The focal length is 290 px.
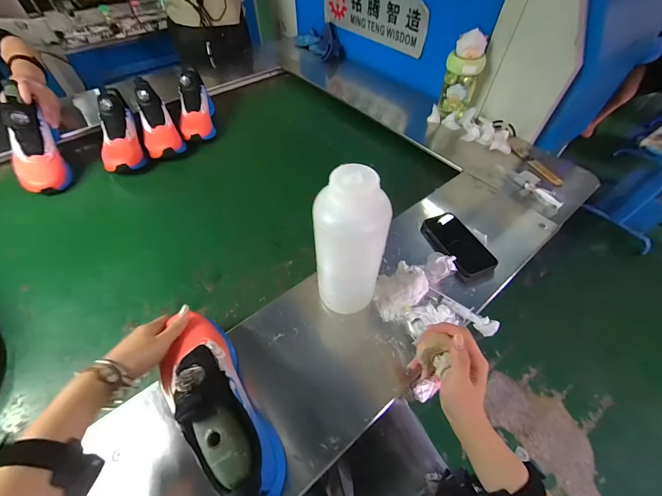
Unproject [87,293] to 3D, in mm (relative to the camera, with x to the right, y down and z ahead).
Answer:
(-465, 88, 550)

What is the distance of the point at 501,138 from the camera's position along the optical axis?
740 mm

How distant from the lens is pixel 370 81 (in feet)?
3.528

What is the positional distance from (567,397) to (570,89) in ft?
3.465

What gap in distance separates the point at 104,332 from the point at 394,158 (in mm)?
796

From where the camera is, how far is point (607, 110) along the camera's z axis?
174.2 cm

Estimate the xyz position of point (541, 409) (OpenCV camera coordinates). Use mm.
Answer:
(760, 583, 1039)

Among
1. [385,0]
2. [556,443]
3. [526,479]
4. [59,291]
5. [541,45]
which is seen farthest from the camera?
[556,443]

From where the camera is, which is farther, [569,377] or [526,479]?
[569,377]

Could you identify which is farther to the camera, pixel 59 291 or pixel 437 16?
pixel 437 16

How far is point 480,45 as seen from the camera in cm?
68.9

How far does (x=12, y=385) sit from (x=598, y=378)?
1729 mm

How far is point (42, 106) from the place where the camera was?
69.7 cm

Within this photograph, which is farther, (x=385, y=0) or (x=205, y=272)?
(x=385, y=0)

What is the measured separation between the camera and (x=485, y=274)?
53.5 cm

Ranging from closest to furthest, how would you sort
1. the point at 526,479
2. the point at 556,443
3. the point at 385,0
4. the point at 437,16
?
the point at 526,479 → the point at 437,16 → the point at 385,0 → the point at 556,443

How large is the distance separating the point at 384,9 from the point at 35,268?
1134 mm

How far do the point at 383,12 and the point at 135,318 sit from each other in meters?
1.075

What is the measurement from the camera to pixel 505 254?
680 millimetres

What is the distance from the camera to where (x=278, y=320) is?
0.472m

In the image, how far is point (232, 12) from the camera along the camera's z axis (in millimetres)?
1038

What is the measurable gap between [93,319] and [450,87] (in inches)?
38.19

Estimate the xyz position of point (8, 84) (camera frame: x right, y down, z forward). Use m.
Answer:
(-0.737, -0.375, 0.658)
